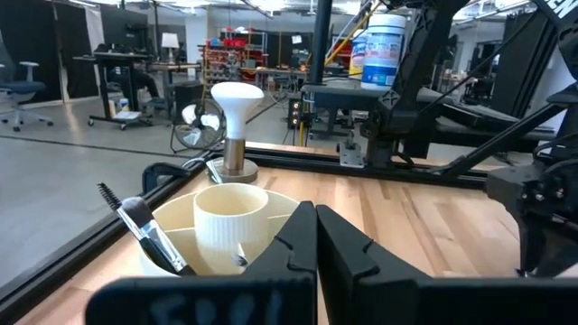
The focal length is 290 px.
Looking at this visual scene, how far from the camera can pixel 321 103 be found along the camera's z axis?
93.7 cm

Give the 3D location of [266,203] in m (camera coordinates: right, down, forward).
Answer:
(-0.021, 0.032, 0.243)

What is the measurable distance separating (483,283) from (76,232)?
2.192 meters

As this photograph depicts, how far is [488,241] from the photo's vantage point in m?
0.414

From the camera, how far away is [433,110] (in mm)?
866

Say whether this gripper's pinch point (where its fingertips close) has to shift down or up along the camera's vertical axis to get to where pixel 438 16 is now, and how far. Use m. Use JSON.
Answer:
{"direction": "up", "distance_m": 0.253}

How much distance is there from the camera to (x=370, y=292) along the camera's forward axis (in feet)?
0.176

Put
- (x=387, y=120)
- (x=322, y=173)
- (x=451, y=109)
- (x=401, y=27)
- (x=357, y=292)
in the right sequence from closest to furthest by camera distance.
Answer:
(x=357, y=292) → (x=387, y=120) → (x=322, y=173) → (x=401, y=27) → (x=451, y=109)

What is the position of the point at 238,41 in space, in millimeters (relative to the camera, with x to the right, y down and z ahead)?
(-864, -2032, 4774)

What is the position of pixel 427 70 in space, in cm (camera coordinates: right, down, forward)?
(23.6, -16.4, 50.5)

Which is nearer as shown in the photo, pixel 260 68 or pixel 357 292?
pixel 357 292

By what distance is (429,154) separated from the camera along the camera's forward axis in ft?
3.019

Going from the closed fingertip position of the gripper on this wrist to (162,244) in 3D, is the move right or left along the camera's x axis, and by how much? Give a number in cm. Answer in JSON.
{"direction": "left", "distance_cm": 10.8}

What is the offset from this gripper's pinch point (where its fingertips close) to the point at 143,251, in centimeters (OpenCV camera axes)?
(-11.9, 4.4, 10.3)

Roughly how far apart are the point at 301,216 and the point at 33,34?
5376 millimetres

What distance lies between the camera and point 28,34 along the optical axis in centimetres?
378.9

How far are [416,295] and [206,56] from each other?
16.910 ft

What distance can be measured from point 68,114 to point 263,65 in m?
3.068

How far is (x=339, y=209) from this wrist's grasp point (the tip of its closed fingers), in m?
0.380

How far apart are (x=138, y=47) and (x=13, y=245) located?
110.07 inches

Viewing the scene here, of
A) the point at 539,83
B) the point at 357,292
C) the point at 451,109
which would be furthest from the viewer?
the point at 539,83

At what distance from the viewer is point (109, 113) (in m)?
3.786

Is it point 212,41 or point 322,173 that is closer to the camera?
point 322,173

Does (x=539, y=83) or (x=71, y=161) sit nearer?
(x=71, y=161)

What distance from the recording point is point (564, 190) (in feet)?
0.909

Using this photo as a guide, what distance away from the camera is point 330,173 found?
62.2 centimetres

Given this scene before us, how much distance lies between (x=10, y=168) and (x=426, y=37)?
10.932ft
